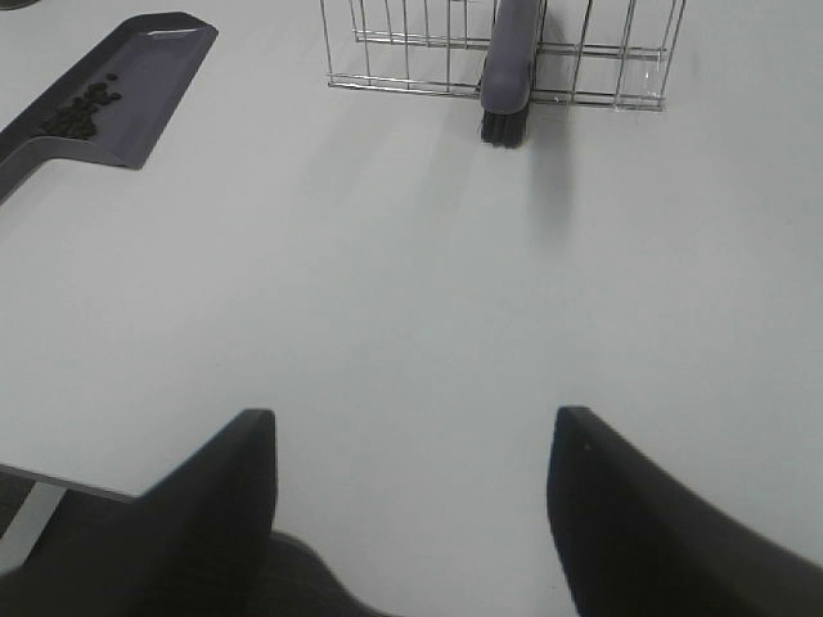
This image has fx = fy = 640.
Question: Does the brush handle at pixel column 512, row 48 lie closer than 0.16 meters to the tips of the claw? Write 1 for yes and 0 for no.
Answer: 0

